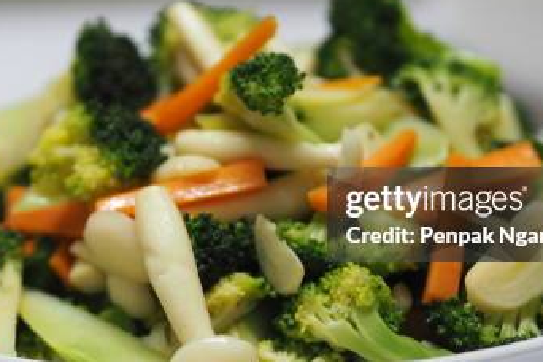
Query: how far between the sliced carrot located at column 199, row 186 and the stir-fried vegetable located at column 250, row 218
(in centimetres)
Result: roughly 1.6 cm
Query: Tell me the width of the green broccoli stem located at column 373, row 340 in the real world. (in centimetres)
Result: roughly 1.1 cm
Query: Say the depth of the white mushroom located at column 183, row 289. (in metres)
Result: roughly 0.519 m
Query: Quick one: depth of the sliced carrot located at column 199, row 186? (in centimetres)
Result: roughly 54.7 cm
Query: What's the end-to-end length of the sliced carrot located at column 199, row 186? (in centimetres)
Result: roughly 4.6 cm
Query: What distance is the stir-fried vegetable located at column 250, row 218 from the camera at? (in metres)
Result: roughly 0.546 m
